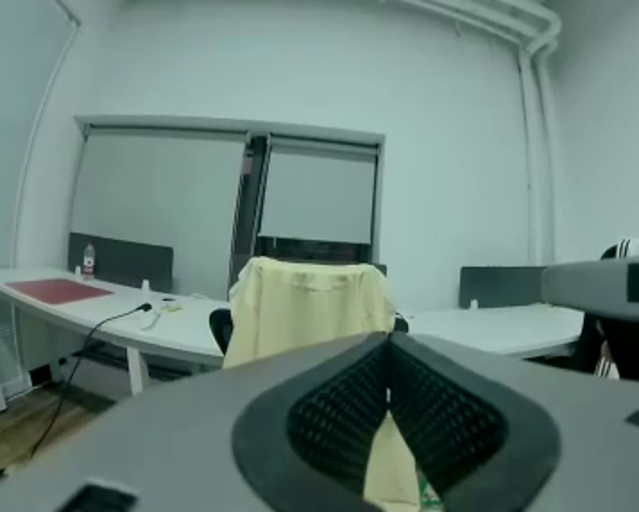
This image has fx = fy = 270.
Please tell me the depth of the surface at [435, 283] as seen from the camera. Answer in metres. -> About 1.48 m from the camera.
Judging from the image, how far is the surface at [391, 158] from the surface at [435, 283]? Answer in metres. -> approx 0.78 m
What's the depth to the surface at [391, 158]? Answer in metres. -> Roughly 1.45 m from the viewpoint.
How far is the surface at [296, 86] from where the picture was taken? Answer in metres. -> I'd estimate 1.45 m.
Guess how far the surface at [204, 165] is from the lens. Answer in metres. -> Somewhere near 1.62 m.
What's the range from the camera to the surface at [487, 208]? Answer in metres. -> 1.45 m.
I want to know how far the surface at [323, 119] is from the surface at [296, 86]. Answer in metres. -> Roughly 0.28 m in a straight line.
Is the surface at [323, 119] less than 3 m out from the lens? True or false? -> true
